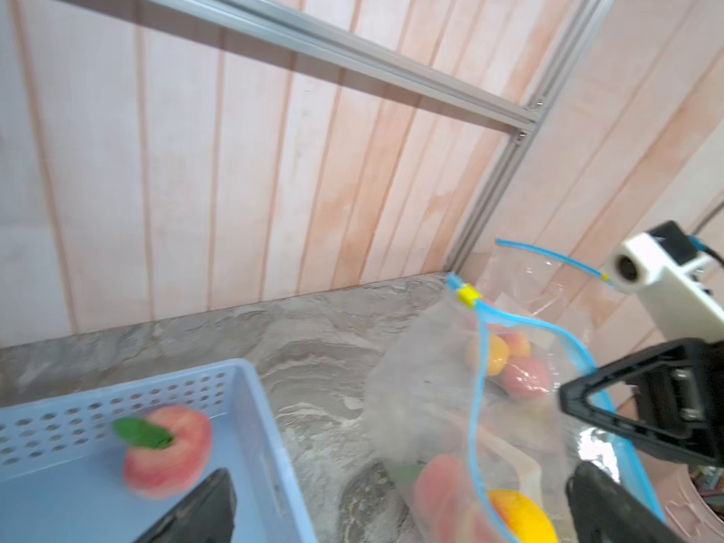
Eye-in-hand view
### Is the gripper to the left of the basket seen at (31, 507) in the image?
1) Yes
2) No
2)

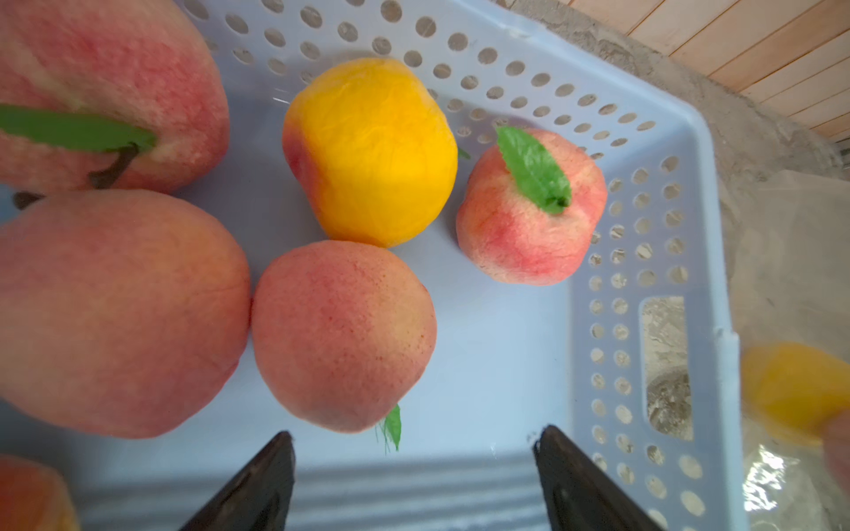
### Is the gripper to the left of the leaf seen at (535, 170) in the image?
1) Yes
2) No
1)

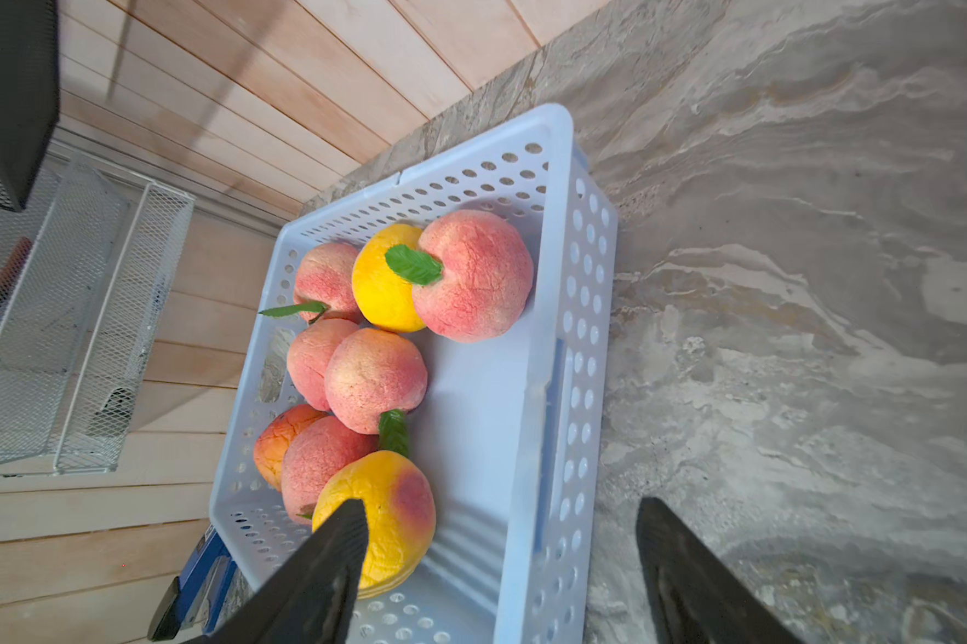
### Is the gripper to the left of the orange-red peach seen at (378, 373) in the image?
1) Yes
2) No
2)

